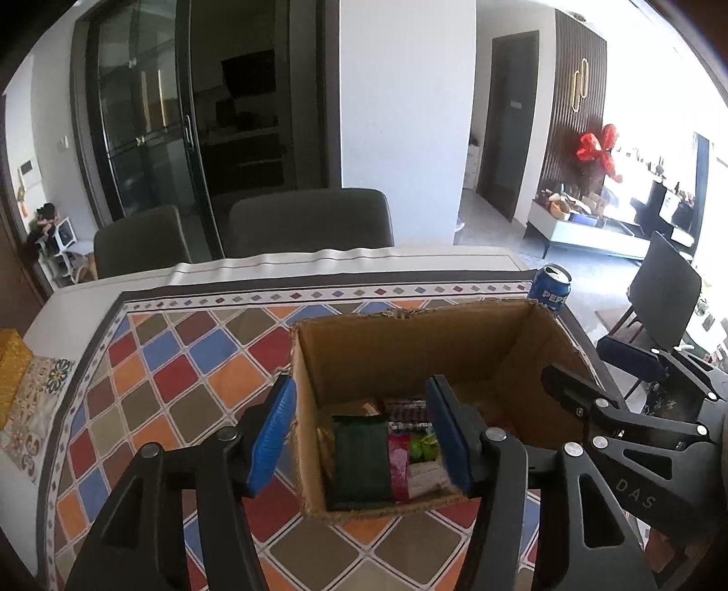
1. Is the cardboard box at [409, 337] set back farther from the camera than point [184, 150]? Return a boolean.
false
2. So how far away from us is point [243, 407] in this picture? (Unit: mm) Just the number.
315
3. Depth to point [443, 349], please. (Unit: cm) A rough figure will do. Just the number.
26
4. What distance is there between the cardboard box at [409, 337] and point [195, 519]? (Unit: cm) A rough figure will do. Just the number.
31
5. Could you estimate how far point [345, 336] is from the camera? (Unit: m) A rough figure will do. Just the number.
0.23
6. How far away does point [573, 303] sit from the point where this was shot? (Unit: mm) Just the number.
1567
